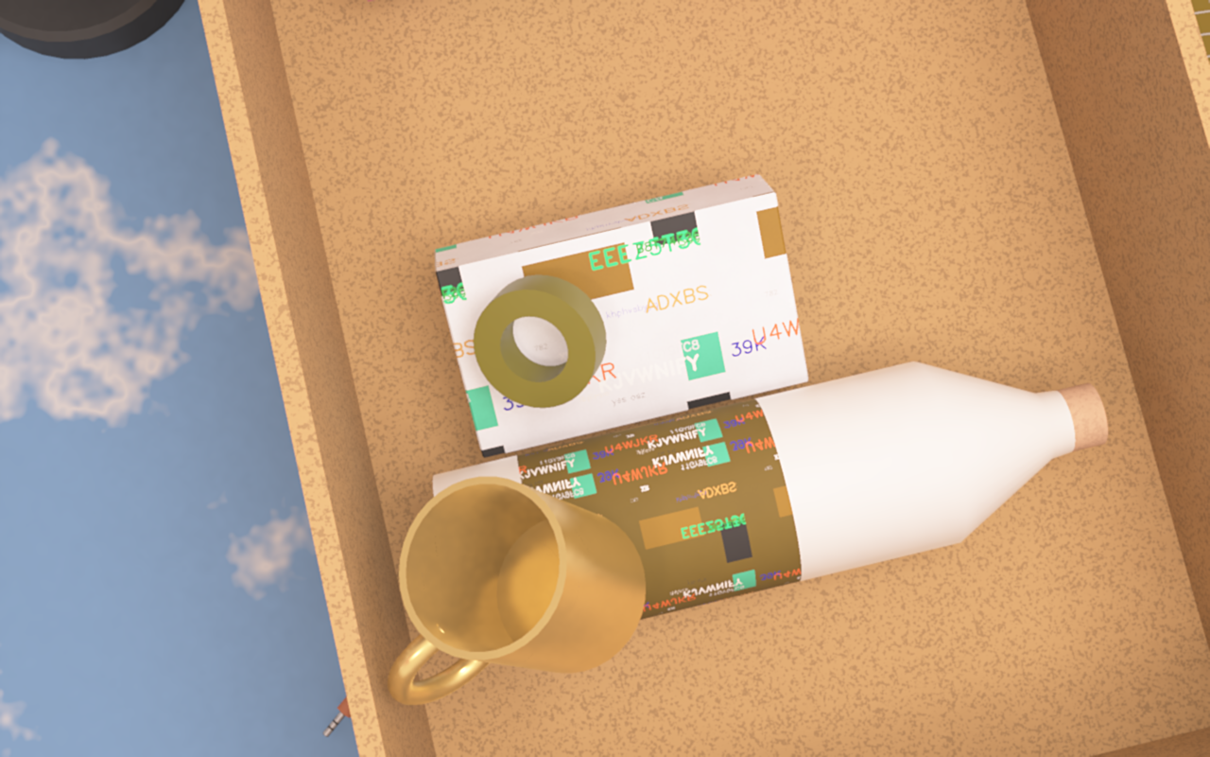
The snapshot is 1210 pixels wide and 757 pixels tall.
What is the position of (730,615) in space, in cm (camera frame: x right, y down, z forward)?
(6.2, 11.7, 82.7)

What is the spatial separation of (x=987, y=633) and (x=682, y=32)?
340 mm

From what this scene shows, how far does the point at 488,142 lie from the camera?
85.9 cm

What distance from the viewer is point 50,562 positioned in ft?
2.734

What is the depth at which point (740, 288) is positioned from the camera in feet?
2.588

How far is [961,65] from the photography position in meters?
0.865

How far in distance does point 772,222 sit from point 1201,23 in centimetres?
112.0

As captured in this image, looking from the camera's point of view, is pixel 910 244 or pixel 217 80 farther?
pixel 910 244

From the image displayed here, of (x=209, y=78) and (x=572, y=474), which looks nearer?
(x=572, y=474)

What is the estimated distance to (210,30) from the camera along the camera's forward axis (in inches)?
27.32

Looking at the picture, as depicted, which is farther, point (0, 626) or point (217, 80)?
point (0, 626)

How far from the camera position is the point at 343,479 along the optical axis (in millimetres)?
720

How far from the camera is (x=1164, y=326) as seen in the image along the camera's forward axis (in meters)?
0.783

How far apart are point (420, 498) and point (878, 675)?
242mm

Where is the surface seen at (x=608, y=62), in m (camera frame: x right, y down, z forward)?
(0.002, -0.162, 0.865)

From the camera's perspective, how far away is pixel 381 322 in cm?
84.7

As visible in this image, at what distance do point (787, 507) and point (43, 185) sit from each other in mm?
416
